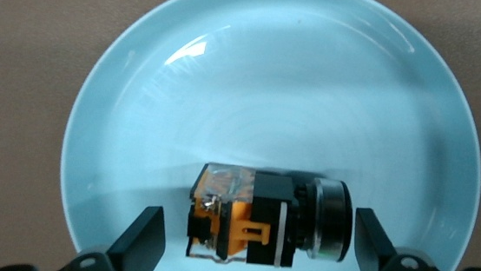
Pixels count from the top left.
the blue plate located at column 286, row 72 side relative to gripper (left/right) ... right
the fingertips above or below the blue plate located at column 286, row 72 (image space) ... below
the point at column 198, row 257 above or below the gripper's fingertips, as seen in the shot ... below
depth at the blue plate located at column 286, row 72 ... 15.2 centimetres
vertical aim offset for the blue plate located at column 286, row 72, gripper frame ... up by 7.5 centimetres
